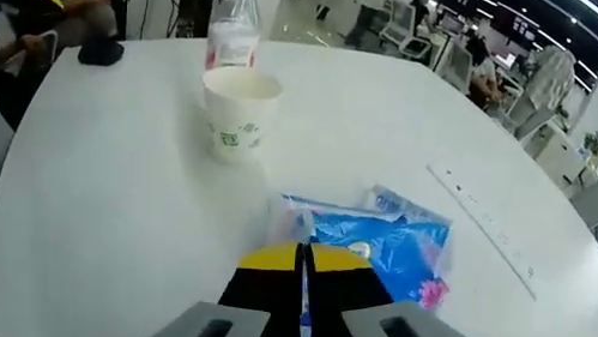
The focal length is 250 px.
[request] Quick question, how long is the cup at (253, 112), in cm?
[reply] about 9.4 cm
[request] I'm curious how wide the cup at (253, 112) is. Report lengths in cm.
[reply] about 6.2 cm
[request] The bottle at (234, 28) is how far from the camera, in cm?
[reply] about 24.0 cm
